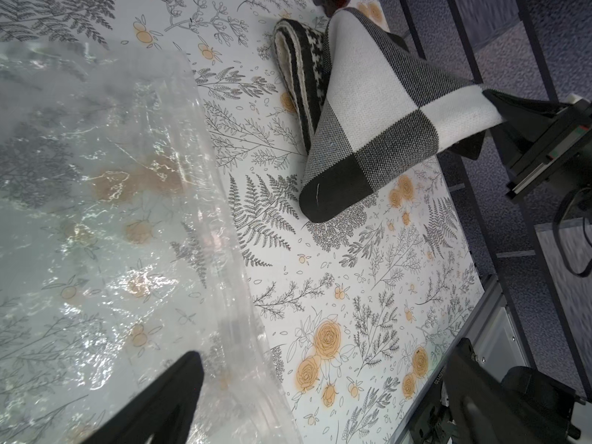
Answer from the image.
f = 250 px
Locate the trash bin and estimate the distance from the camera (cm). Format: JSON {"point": null, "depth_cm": null}
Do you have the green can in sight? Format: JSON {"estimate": false}
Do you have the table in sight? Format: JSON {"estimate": true}
